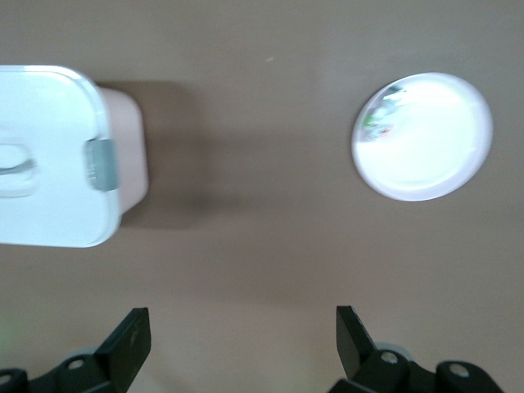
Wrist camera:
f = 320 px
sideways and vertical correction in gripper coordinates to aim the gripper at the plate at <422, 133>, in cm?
25.2 centimetres right, 12.0 centimetres up
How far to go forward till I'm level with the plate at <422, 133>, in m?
0.321 metres
